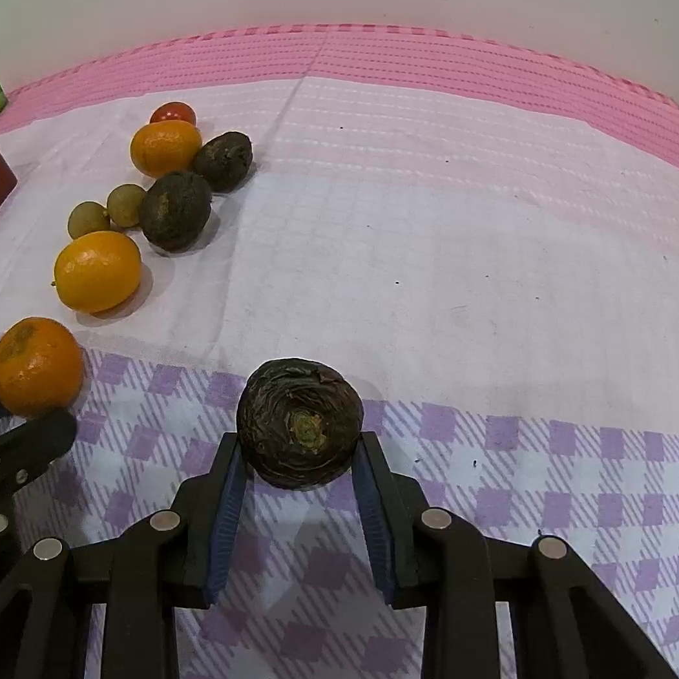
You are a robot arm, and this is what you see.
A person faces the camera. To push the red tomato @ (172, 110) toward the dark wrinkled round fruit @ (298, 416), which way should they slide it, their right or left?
Left
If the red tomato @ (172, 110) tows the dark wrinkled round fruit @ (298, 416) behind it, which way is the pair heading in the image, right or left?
Left
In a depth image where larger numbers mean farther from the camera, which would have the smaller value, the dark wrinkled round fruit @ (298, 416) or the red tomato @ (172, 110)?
The dark wrinkled round fruit
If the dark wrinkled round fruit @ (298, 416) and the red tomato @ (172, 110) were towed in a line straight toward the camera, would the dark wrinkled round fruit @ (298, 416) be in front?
Yes
